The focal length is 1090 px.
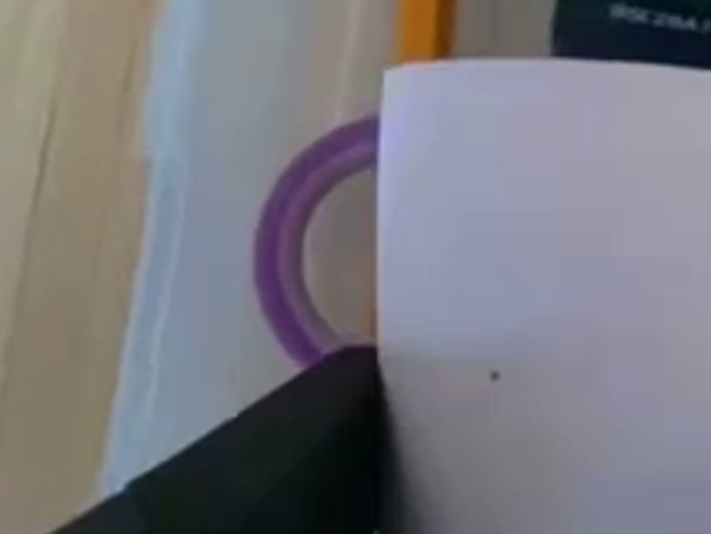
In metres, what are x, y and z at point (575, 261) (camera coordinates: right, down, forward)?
(0.017, 0.000, 0.080)

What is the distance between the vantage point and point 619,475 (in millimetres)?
79

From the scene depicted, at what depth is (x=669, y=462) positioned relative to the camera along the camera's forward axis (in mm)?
78

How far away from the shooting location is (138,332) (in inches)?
5.97

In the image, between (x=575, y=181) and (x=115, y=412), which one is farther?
(x=115, y=412)

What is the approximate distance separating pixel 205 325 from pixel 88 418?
1.9 cm

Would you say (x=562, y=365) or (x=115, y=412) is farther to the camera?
(x=115, y=412)

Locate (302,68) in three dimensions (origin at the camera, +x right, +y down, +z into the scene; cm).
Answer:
(-0.7, -2.7, 14.9)

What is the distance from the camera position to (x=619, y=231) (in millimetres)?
79

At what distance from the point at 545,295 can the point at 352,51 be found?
0.075 meters

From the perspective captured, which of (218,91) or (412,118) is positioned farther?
(218,91)

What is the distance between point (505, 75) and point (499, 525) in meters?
0.035

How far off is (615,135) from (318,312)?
6.1cm

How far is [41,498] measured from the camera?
0.153 m

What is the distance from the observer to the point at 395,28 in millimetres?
146

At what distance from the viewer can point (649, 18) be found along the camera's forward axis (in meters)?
0.105

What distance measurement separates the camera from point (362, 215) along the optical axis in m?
0.137

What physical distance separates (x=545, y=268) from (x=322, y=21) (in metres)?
0.078

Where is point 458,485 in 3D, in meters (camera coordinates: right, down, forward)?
(0.008, 0.017, 0.086)

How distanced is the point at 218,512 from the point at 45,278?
87 millimetres

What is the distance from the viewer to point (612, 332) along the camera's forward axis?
79 mm
